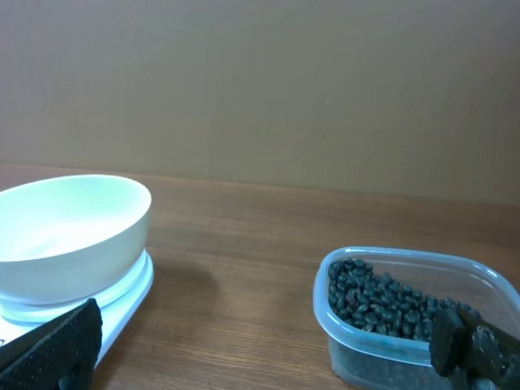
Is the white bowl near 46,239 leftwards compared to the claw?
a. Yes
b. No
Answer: a
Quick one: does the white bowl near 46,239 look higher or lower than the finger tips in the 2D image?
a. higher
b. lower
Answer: a
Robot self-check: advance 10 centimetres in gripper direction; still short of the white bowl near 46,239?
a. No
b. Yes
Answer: b
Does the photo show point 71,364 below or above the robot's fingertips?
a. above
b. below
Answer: b
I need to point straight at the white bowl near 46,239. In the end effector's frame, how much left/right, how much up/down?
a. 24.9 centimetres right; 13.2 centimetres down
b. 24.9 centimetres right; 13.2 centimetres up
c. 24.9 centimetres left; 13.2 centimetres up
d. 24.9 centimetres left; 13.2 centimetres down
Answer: d
